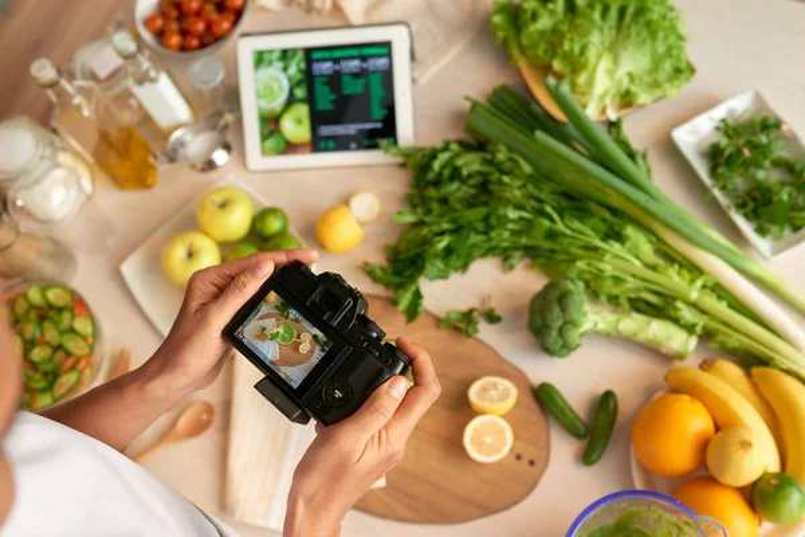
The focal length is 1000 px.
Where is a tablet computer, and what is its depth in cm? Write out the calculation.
Location: (325, 95)
Edges: (242, 112), (411, 79)
Size in the image = √((411 − 242)² + (112 − 79)²) = 172 px
True size ≈ 21.7 cm
Depth = focal length × true size / size in the image = 1000 × 21.7 / 172 = 126.2 cm
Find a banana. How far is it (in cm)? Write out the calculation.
Location: (725, 407)
Edges: (676, 368), (778, 451)
Size in the image = √((778 − 676)² + (451 − 368)²) = 132 px
True size ≈ 14.5 cm
Depth = focal length × true size / size in the image = 1000 × 14.5 / 132 = 109.8 cm
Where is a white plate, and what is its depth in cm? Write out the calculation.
Location: (152, 263)
Edges: (140, 306), (226, 179)
Size in the image = √((226 − 140)² + (306 − 179)²) = 153 px
True size ≈ 19.2 cm
Depth = focal length × true size / size in the image = 1000 × 19.2 / 153 = 125.5 cm
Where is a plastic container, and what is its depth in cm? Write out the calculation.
Location: (54, 343)
Edges: (39, 281), (67, 399)
Size in the image = √((67 − 39)² + (399 − 281)²) = 121 px
True size ≈ 14.7 cm
Depth = focal length × true size / size in the image = 1000 × 14.7 / 121 = 121.5 cm
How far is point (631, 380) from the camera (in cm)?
118.0
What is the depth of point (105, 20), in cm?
142.3
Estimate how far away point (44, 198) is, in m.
1.256
